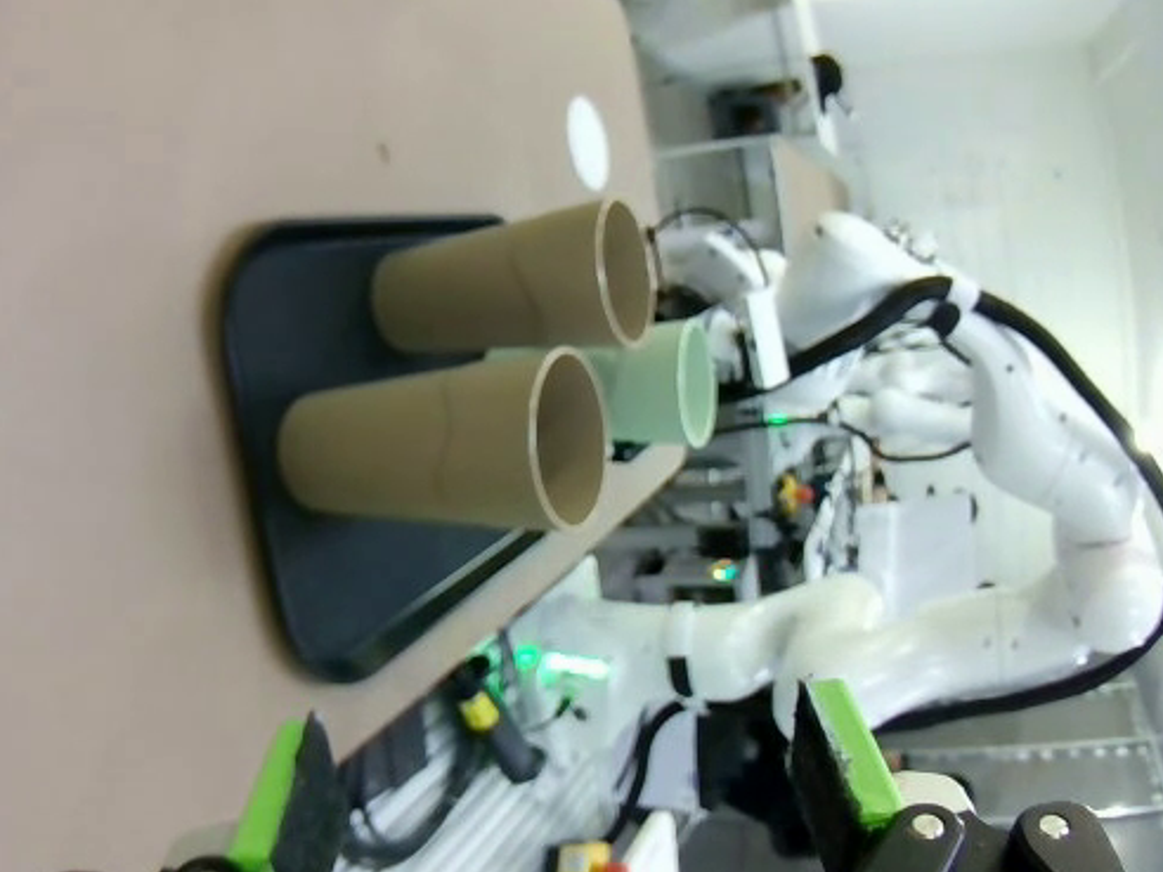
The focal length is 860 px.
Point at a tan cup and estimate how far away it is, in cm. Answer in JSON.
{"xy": [481, 443], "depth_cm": 37.5}
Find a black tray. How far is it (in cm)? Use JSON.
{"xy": [358, 584], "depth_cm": 50.1}
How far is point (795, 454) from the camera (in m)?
2.258
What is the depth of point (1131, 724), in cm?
361.3
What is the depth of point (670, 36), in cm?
357.3
